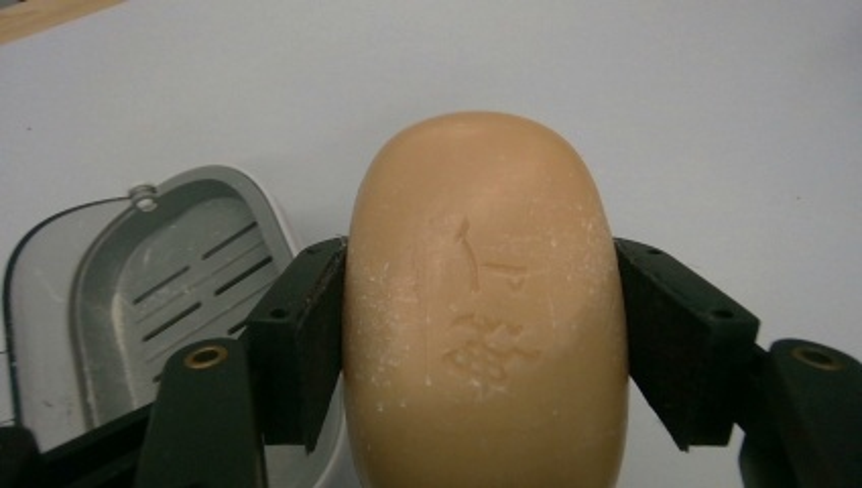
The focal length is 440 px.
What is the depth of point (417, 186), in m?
0.084
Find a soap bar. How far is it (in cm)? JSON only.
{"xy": [486, 367], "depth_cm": 7.2}
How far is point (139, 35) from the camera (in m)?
0.273
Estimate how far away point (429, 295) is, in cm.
7.6
